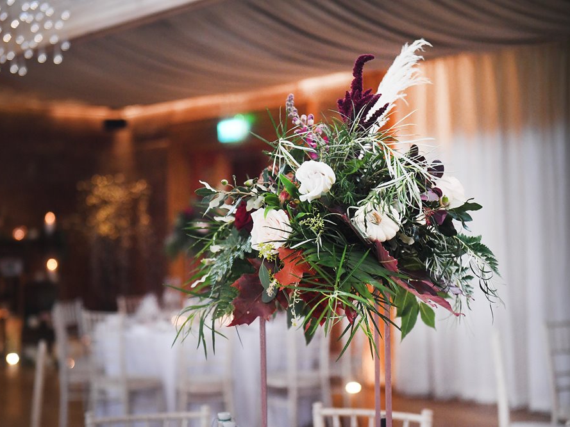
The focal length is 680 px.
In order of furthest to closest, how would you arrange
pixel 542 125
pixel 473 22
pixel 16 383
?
pixel 16 383
pixel 542 125
pixel 473 22

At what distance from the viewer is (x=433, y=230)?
1494 mm

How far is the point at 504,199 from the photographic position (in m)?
5.82

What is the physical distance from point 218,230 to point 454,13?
128 inches

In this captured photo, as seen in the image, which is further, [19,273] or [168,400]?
[19,273]

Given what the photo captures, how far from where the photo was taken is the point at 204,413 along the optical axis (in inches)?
86.5

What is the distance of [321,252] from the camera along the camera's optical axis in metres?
1.39

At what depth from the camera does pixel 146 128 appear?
9.60 meters

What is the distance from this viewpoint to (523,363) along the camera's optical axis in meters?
5.75

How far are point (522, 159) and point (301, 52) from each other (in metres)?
2.06

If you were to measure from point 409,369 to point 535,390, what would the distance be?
110 centimetres

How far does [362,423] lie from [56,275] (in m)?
5.55

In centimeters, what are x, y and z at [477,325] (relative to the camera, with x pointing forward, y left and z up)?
(590, -166, -97)

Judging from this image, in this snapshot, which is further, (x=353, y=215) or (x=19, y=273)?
(x=19, y=273)

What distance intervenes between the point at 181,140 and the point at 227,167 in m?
0.72

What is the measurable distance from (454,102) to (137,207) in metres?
5.10

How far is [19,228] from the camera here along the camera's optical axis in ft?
29.6

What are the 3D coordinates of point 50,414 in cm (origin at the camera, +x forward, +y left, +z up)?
(582, 200, -172)

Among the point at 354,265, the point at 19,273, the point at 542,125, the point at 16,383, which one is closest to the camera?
the point at 354,265

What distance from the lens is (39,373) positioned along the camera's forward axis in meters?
4.59

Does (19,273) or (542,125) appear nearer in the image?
(542,125)

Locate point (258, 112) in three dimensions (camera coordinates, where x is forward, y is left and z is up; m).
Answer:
(8.14, 0.32, 1.21)

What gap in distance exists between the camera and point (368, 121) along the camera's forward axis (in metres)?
1.50
